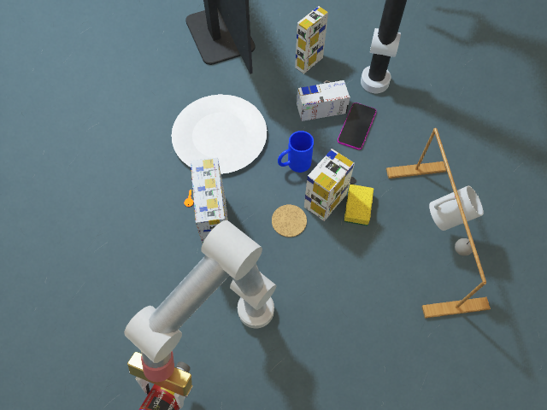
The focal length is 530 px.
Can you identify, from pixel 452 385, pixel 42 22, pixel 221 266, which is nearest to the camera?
pixel 221 266

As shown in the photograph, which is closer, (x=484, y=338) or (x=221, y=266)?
(x=221, y=266)

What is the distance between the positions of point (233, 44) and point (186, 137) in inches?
14.29

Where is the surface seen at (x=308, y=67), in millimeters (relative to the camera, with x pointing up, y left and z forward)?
(417, -105, 1590)

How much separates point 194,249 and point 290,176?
0.328m

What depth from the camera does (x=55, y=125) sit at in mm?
1517

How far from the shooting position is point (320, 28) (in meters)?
1.489

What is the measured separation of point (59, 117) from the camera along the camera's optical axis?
1.530m

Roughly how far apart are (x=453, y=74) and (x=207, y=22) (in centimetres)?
77.3

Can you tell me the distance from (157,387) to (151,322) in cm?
25.3

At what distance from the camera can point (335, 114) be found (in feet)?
5.013

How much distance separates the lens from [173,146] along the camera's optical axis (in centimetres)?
146.8

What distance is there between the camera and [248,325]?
4.057 feet

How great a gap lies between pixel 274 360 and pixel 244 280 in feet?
1.212

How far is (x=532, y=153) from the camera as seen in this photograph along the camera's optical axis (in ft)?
4.827

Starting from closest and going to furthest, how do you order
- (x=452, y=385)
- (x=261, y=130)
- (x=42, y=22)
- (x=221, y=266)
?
(x=221, y=266) < (x=452, y=385) < (x=261, y=130) < (x=42, y=22)

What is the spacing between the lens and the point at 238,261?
2.632ft

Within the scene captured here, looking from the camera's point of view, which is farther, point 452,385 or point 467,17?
point 467,17

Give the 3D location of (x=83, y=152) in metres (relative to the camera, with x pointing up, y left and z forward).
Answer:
(0.147, 0.534, 1.477)

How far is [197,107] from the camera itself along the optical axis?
5.021ft

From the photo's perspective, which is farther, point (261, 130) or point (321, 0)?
point (321, 0)

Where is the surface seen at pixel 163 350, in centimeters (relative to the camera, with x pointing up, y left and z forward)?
(-24.5, 18.5, 88.6)

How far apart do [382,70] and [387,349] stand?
0.771 meters
